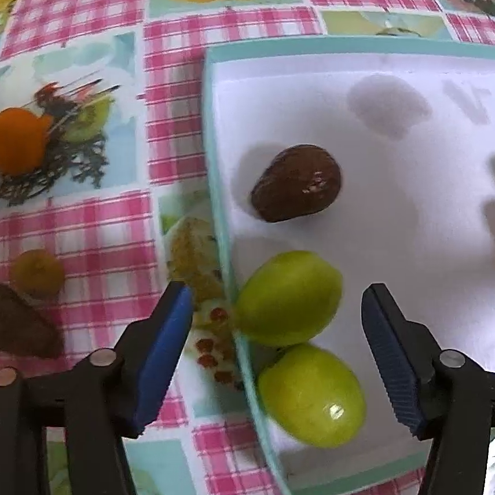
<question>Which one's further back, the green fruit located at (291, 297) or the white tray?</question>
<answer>the white tray</answer>
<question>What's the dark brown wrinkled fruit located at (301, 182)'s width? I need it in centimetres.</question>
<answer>4.2 centimeters</answer>
